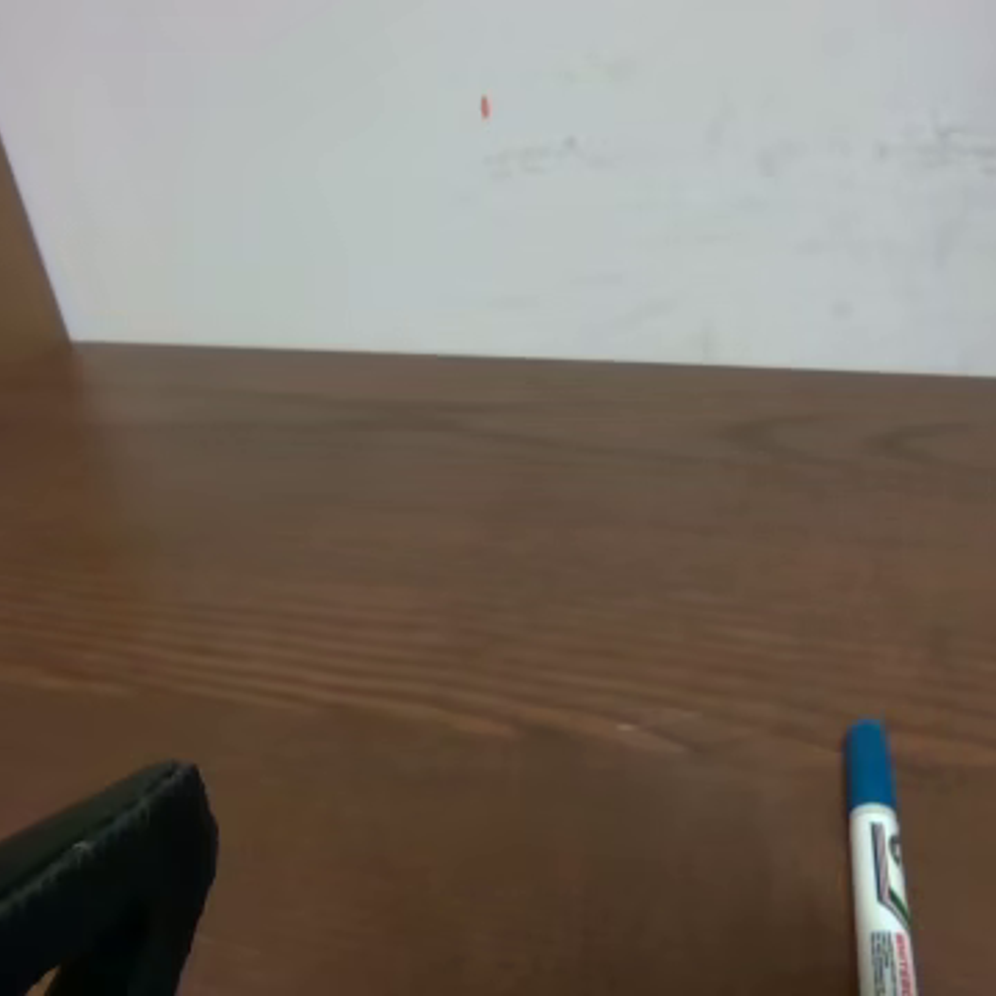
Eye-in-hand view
[request] What is the current distance between the fingertips and the blue-capped marker at 881,897 (cm)?
[reply] 18.8 cm
